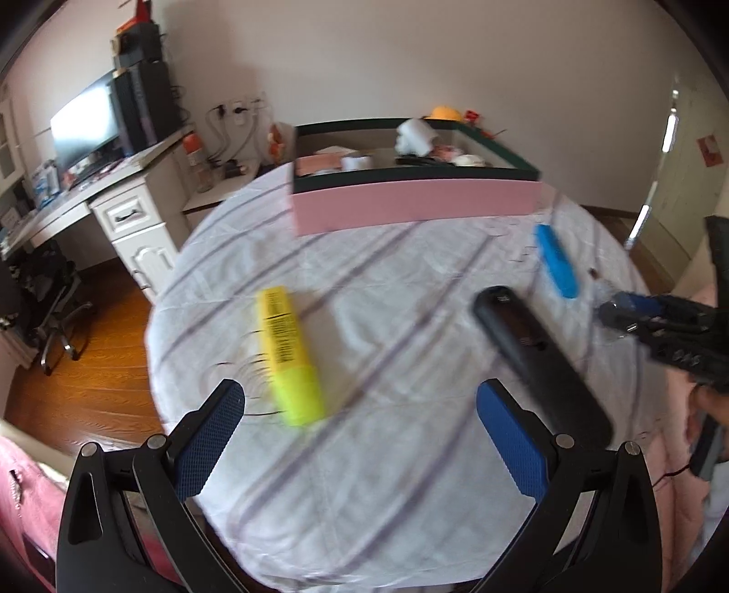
Q: gripper aperture needed for the yellow highlighter seen at (289, 356)? Reply in plain English.
A: To grasp the yellow highlighter seen at (289, 356), the gripper must open about 2.9 cm.
